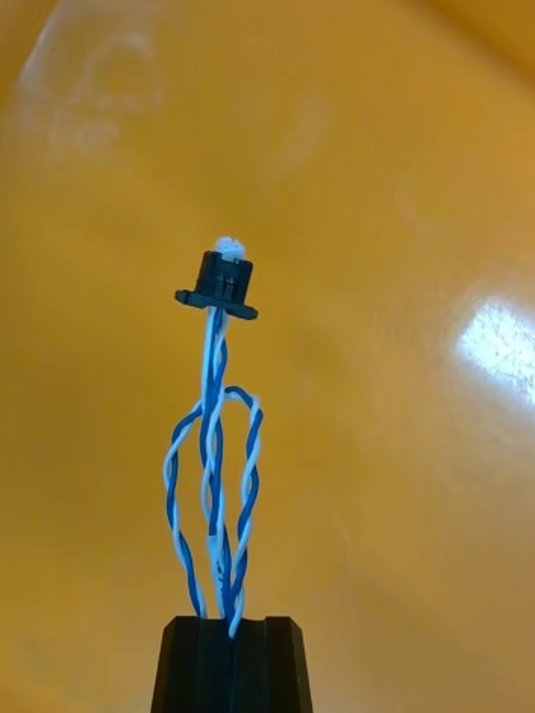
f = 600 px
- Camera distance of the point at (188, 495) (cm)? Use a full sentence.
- The point at (188, 495) has a depth from the camera of 16.6 cm.
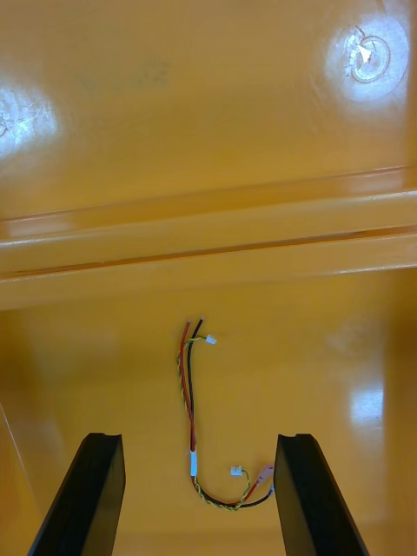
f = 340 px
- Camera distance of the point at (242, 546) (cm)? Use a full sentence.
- The point at (242, 546) has a depth from the camera of 28.2 cm.
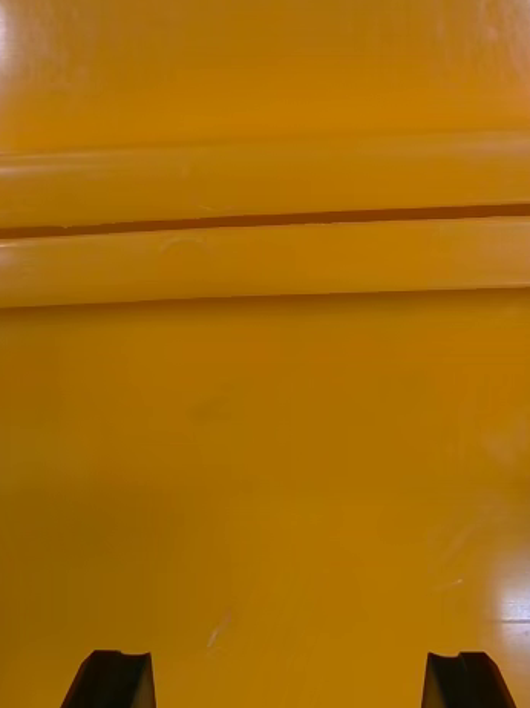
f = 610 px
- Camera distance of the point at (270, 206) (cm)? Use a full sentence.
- The point at (270, 206) has a depth from the camera of 12.9 cm.
